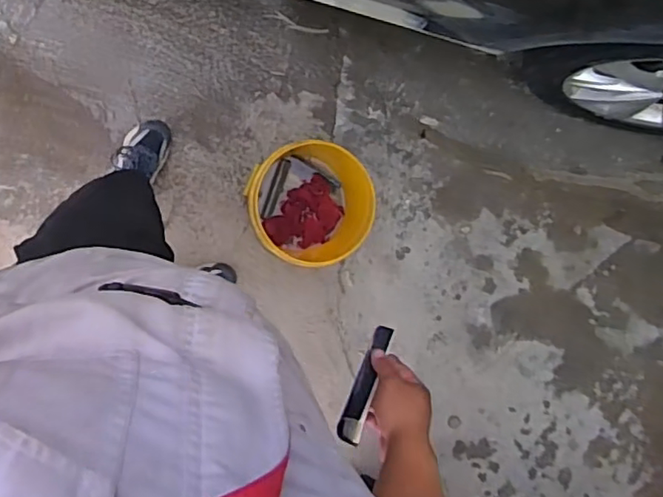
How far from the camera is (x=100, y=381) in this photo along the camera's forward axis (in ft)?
0.956

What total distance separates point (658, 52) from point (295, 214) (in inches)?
30.63

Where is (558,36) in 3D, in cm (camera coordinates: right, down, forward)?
(38.9, -37.2, 104.5)

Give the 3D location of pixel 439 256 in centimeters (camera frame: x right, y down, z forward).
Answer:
(26.8, 1.3, 156.0)

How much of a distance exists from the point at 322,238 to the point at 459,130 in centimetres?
47.8

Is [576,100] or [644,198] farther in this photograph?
[644,198]

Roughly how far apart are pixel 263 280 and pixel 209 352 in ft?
3.594

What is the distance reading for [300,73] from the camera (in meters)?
1.459

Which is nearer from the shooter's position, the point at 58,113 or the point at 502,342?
the point at 58,113

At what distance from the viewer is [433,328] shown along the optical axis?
1570mm

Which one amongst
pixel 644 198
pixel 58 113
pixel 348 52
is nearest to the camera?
pixel 58 113

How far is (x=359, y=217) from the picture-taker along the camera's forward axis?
1323 millimetres

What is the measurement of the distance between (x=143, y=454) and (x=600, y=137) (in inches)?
62.64

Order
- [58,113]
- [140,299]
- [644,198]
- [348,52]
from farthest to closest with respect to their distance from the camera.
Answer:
[644,198] > [348,52] > [58,113] > [140,299]

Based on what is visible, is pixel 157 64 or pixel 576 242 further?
pixel 576 242

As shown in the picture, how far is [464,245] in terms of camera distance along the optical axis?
1.571 metres

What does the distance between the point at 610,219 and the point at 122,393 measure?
1628 mm

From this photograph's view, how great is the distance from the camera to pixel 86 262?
47.8cm

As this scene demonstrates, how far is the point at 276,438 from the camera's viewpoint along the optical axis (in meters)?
0.312

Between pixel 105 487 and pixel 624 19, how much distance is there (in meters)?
1.124

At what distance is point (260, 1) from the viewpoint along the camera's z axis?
1.422 meters

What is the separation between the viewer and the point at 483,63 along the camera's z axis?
154.4 centimetres

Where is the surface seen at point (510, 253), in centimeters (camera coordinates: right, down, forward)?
(45.2, 0.4, 159.5)
